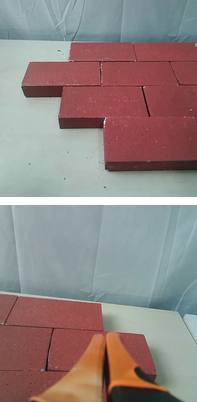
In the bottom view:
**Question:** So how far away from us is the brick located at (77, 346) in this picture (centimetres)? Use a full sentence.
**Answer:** The camera is separated from the brick located at (77, 346) by 46.6 centimeters.

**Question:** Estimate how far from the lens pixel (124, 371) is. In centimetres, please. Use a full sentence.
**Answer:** In this image, the depth of pixel (124, 371) is roughly 7.9 centimeters.

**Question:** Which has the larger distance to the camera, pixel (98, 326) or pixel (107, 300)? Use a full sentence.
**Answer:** From the camera's viewpoint, the farther of pixel (98, 326) and pixel (107, 300) is pixel (107, 300).

